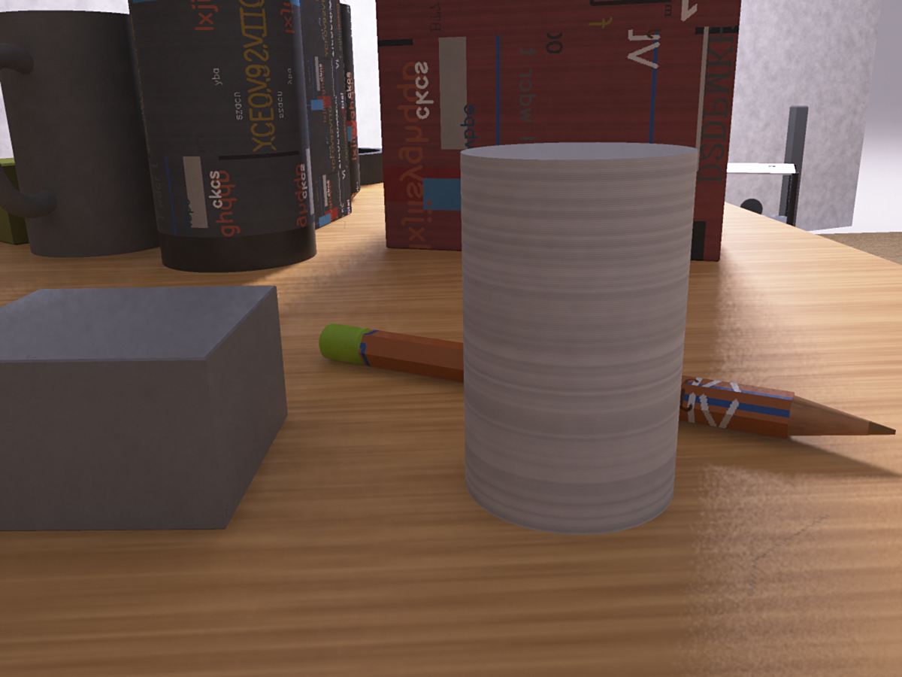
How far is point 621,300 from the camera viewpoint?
12.0 cm

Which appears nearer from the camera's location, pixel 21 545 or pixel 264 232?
pixel 21 545

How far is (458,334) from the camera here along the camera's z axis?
0.789 feet

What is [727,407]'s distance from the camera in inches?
6.53

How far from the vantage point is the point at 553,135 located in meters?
0.336

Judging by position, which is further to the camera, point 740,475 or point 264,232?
point 264,232

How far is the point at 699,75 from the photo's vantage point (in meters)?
0.313

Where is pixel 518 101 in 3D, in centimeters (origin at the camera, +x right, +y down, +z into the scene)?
(2.9, -10.1, 33.7)

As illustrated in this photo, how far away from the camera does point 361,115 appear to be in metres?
3.760

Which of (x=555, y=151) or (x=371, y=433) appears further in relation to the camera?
(x=371, y=433)

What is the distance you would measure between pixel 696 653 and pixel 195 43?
285mm

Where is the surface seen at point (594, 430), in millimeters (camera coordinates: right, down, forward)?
(23, 15, 126)

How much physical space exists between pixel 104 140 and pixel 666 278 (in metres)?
0.314

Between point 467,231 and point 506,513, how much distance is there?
4.8 centimetres

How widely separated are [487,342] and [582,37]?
23.3 centimetres

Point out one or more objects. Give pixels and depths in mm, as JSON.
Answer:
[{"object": "cylinder", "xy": [574, 329], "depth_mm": 121}]

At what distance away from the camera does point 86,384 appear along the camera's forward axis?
127 millimetres

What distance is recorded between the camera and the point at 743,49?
454.2 centimetres
